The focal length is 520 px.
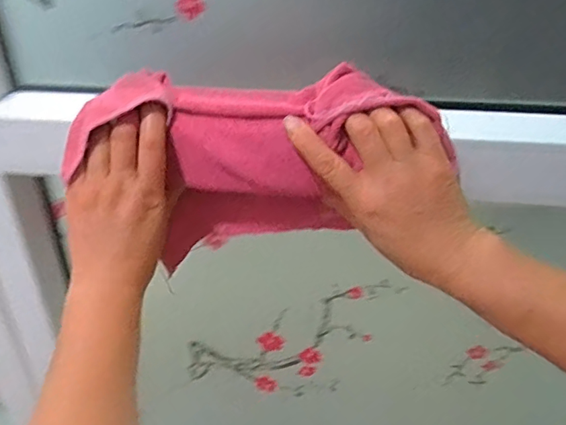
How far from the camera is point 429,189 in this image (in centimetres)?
36.6

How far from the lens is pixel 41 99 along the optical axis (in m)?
0.443

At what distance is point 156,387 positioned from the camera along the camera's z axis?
0.779 meters

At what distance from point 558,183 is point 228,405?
0.561 metres

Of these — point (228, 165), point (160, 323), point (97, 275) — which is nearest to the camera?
point (97, 275)

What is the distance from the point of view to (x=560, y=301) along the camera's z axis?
1.086ft

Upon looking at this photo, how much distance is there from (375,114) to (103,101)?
0.209m

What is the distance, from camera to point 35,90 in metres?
0.448

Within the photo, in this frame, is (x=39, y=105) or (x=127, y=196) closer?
(x=127, y=196)

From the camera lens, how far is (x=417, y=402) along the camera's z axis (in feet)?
2.192

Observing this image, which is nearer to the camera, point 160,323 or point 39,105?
point 39,105

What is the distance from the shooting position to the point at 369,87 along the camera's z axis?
0.389 metres

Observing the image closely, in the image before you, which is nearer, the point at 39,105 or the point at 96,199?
the point at 96,199

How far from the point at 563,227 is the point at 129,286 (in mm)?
356

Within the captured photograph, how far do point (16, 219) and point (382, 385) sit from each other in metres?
0.478

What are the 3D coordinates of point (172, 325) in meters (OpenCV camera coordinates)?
(-0.164, 0.167, 0.775)

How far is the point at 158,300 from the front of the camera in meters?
0.771

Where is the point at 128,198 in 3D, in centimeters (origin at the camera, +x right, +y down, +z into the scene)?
(-11.7, -1.0, 39.2)

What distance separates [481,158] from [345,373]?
39.8 centimetres

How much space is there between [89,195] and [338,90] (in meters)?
0.201

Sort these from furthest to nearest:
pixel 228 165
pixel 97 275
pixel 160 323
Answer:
pixel 160 323 → pixel 228 165 → pixel 97 275

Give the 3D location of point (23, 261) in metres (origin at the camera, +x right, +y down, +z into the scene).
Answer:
(-0.252, 0.047, 0.506)

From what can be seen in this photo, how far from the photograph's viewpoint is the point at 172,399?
2.558 feet
